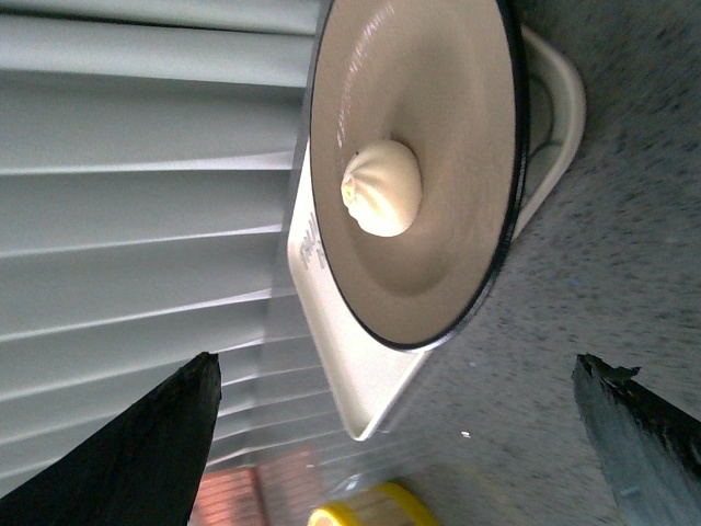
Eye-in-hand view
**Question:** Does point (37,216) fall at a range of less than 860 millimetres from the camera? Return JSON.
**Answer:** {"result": true}

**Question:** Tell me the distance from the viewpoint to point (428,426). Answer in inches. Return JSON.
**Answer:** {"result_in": 12.7}

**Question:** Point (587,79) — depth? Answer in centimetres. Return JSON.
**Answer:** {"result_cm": 17.6}

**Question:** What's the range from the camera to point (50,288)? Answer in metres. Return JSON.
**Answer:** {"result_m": 0.596}

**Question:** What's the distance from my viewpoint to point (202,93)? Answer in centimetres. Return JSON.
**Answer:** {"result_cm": 48.5}

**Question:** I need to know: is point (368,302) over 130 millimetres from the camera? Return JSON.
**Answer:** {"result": true}

